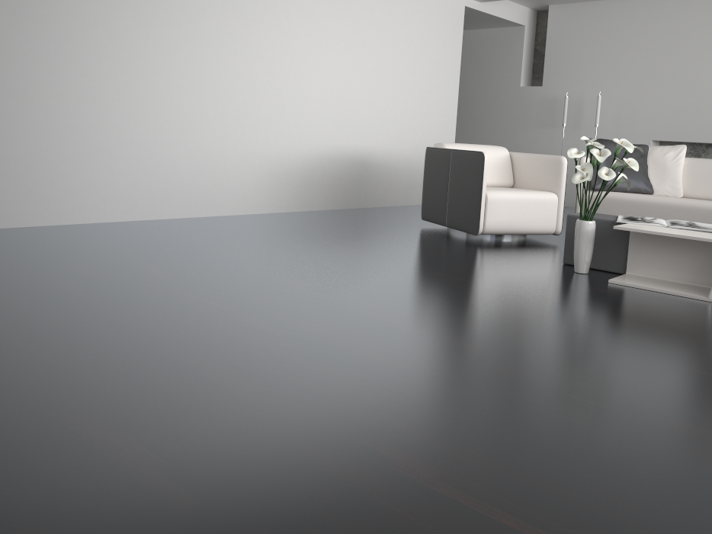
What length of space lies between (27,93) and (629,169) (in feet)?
15.2

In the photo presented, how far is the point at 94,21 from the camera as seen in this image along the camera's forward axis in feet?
14.3

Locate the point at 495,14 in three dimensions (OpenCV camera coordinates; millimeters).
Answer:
(1697, -3045, 7838)

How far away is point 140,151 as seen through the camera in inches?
189

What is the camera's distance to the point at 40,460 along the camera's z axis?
1.47 meters

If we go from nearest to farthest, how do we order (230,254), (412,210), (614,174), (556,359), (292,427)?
(292,427) → (556,359) → (614,174) → (230,254) → (412,210)

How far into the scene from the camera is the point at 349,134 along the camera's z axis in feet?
20.8

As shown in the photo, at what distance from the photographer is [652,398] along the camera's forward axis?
2.05m

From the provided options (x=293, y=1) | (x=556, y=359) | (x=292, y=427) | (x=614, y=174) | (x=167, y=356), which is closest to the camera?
(x=292, y=427)

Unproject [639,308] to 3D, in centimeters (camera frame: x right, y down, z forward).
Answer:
(132, 19, 316)

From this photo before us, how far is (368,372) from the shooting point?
211 centimetres

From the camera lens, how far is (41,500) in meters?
1.33

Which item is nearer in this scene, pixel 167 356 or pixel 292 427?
pixel 292 427

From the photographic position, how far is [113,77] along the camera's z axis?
178 inches

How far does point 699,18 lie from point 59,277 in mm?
6986

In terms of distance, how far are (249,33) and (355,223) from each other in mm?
1772

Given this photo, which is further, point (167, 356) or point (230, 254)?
point (230, 254)

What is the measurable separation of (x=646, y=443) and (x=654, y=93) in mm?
6723

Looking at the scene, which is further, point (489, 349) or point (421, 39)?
point (421, 39)

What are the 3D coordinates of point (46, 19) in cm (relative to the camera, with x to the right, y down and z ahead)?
(-198, -157, 412)

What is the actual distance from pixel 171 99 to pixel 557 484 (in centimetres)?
419

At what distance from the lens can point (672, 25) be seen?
23.6 ft

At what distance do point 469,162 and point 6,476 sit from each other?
4.01 metres
